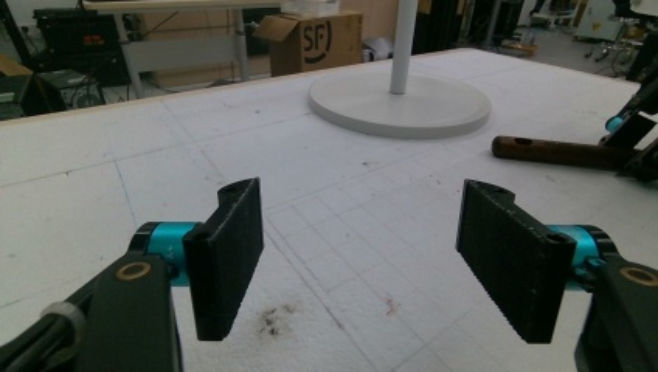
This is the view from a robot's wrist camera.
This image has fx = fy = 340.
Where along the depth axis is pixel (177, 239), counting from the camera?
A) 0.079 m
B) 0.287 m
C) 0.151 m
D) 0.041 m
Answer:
A
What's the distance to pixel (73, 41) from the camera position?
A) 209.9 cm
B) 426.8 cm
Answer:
A
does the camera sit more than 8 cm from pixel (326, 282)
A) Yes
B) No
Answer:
A
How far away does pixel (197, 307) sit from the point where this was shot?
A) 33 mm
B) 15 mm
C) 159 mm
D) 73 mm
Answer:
D
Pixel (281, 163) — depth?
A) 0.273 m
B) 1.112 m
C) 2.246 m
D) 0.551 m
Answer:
A
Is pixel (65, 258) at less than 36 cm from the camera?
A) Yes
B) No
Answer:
A
